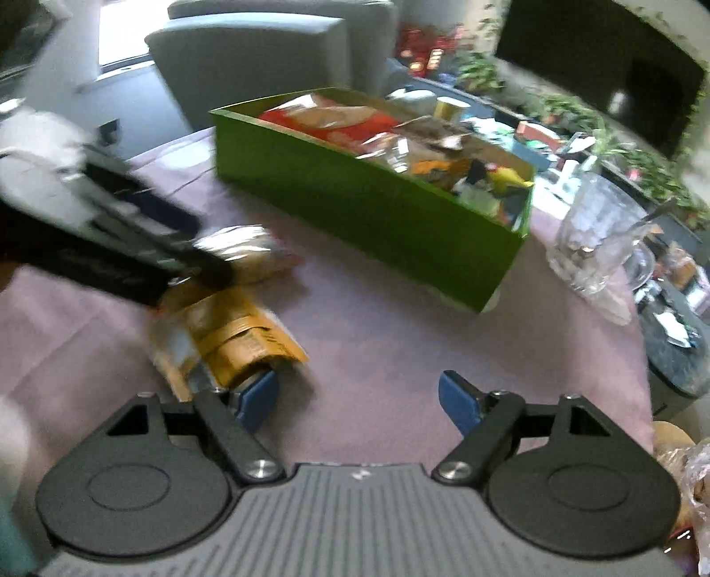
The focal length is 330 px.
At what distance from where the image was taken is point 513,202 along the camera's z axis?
269 mm

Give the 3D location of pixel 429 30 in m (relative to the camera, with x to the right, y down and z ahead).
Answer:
(0.497, -1.843, 1.712)

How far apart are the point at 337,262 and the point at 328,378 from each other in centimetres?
9.2

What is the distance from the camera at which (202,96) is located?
0.62 m

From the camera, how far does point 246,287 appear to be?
0.20m

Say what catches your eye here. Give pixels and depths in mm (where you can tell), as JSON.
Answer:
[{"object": "glass cup", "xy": [595, 231]}, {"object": "cloth", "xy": [399, 337], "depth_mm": 194}, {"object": "yellow packet", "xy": [234, 341], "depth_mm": 144}]

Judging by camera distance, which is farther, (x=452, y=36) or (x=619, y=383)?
(x=452, y=36)

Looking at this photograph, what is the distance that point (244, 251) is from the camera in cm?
18.5

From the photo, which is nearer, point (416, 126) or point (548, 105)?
point (416, 126)

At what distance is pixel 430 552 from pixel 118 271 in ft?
0.40

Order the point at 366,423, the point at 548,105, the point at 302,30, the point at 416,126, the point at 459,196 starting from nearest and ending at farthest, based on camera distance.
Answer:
the point at 366,423
the point at 459,196
the point at 416,126
the point at 302,30
the point at 548,105

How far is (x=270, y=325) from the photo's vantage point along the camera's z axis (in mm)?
161

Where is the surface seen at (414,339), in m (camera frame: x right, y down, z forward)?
(0.034, 0.027, 0.195)

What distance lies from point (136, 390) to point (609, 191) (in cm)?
41.1

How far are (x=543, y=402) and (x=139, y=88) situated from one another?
4.263 ft

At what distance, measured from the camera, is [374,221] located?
0.22 metres

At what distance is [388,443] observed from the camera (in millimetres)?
147

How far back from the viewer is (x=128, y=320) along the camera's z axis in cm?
16.0
